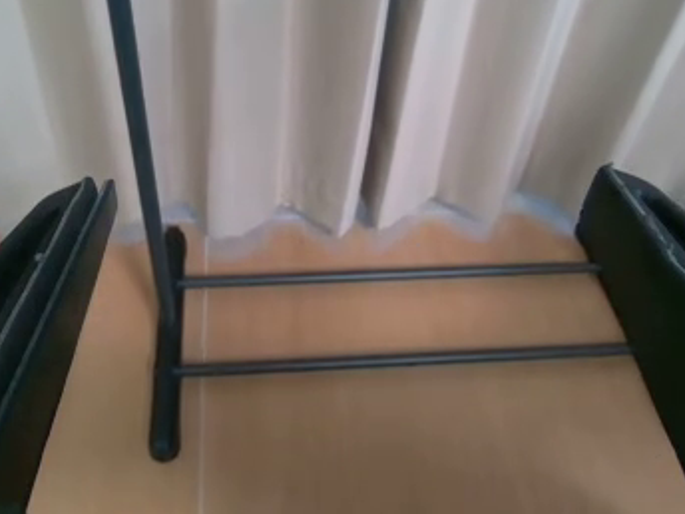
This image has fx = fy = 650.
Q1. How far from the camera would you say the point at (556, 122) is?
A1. 114.4 cm

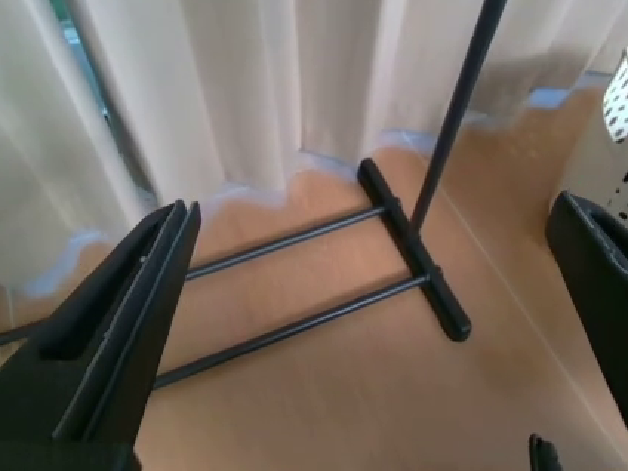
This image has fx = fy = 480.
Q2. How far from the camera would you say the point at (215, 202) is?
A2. 98.6 cm

